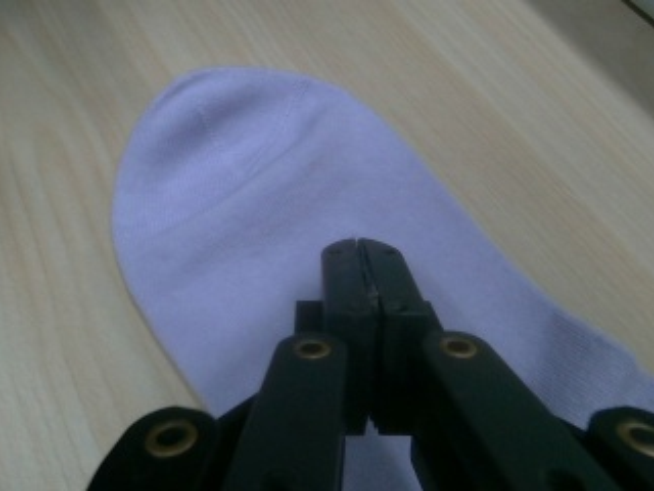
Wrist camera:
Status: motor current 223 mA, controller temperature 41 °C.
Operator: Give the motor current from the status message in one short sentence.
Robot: The motor current is 223 mA.
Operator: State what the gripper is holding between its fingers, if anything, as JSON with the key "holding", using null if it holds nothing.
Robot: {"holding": null}
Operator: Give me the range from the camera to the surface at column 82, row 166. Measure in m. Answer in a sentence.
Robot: The camera is 0.130 metres from the surface at column 82, row 166.
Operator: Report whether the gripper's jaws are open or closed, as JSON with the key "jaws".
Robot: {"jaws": "closed"}
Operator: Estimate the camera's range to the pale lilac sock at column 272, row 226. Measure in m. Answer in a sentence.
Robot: It's 0.125 metres away.
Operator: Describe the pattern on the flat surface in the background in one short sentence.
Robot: The surface has a light wood-grain pattern with long streaks.
